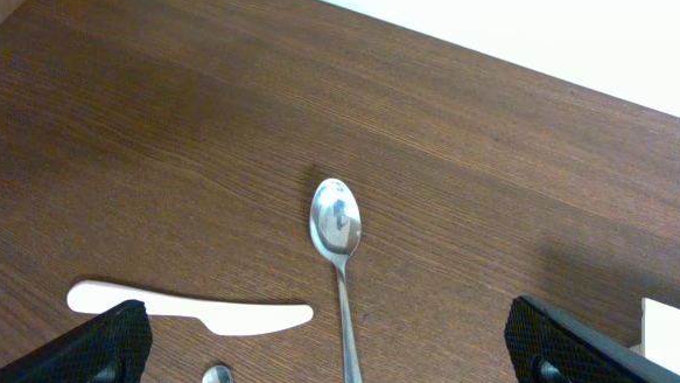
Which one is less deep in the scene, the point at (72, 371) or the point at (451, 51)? Looks like the point at (72, 371).
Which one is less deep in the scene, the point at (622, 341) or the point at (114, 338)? Looks like the point at (114, 338).
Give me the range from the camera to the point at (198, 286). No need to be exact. The camera is 285 mm from the point at (198, 286).
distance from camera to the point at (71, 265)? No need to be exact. It's roughly 284 mm from the lens.
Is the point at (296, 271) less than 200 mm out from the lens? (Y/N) N
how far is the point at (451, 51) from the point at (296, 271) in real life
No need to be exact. Looks like 286 mm.
